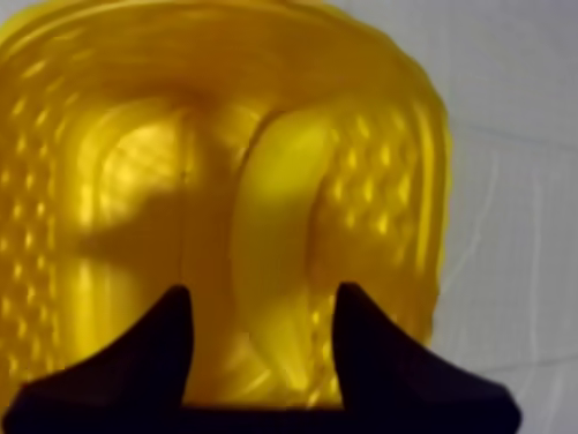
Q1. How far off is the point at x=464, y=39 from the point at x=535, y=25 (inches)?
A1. 3.1 inches

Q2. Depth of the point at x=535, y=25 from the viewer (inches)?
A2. 11.3 inches

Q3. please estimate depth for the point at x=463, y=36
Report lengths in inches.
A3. 10.7 inches

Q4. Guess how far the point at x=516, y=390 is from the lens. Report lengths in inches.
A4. 12.3 inches

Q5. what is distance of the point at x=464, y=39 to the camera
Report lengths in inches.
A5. 10.7 inches

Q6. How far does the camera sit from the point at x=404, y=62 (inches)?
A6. 10.3 inches

